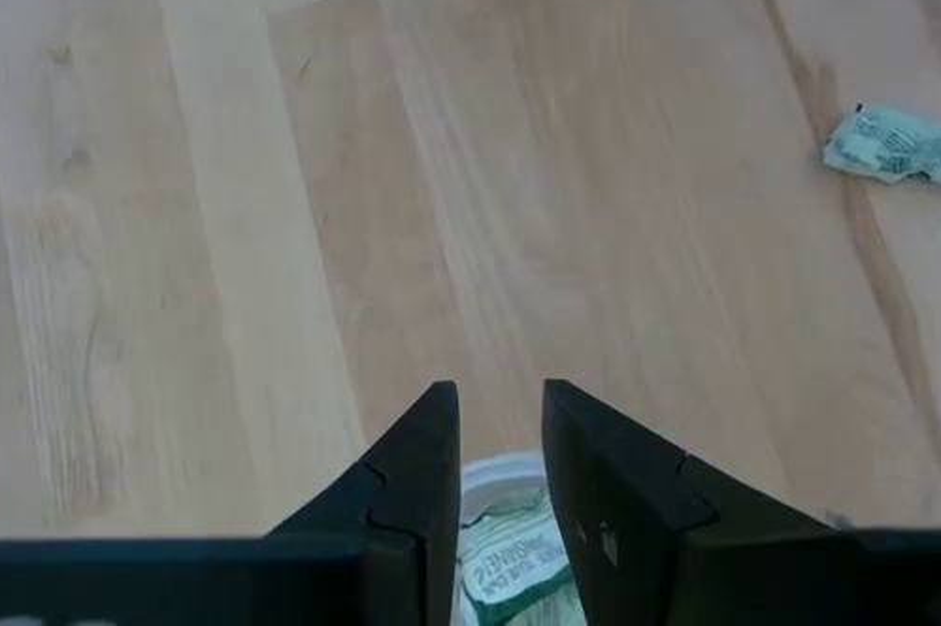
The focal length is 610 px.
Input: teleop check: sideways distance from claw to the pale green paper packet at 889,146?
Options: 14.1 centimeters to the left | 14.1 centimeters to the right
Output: 14.1 centimeters to the right
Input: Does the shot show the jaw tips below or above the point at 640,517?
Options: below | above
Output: above
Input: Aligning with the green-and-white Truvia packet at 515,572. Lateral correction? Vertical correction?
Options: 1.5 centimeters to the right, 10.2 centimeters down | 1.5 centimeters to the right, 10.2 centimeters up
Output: 1.5 centimeters to the right, 10.2 centimeters down
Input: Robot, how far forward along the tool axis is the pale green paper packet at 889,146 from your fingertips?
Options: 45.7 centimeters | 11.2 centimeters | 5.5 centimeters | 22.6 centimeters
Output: 11.2 centimeters
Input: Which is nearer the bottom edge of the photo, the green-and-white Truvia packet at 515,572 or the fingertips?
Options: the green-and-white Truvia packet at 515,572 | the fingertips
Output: the green-and-white Truvia packet at 515,572
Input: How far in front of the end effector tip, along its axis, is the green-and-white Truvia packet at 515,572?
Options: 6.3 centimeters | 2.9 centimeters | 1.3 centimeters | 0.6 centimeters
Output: 6.3 centimeters
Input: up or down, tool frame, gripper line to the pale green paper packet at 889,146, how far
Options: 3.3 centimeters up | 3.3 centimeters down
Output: 3.3 centimeters up
